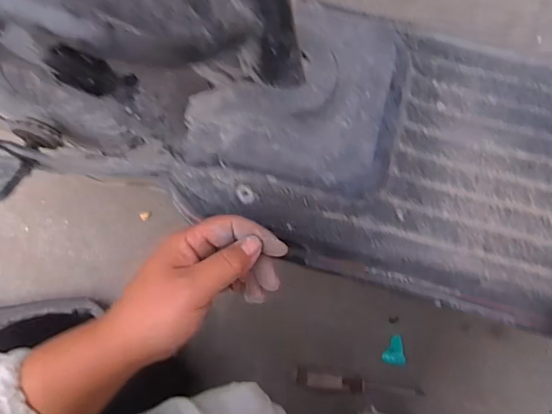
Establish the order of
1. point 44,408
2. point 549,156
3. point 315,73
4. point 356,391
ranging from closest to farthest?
point 44,408
point 315,73
point 549,156
point 356,391

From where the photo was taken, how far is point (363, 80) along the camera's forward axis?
0.374 metres

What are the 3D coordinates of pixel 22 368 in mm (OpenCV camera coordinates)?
(-168, 107, 285)

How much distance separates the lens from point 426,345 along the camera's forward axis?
2.265 feet

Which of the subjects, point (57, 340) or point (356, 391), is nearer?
point (57, 340)

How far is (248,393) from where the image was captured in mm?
323

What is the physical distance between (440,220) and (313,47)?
0.181 meters

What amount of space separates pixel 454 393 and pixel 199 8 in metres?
0.696

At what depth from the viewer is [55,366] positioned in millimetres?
276

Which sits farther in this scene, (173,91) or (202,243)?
(173,91)

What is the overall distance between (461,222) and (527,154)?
0.299ft

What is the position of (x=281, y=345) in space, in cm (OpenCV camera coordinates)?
(1.0, 23.7, 73.0)

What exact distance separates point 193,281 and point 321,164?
0.141 meters

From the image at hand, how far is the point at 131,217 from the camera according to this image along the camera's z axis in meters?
0.731

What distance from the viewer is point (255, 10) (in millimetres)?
274

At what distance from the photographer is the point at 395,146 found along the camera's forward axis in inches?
15.03

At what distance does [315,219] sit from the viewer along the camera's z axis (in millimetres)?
370

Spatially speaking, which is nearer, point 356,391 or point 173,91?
point 173,91

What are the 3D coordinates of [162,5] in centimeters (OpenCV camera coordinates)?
(-6.2, -11.0, 24.4)

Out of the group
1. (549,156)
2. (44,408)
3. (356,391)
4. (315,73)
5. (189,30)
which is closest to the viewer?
(189,30)

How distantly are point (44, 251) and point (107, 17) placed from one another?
0.649 metres

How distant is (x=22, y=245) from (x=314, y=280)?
0.517 metres

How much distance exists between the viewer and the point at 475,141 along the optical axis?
397 mm
